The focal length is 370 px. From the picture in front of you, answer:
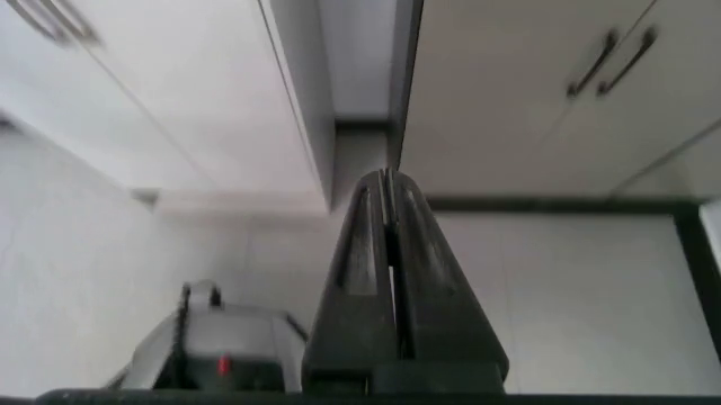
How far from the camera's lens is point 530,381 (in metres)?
0.987
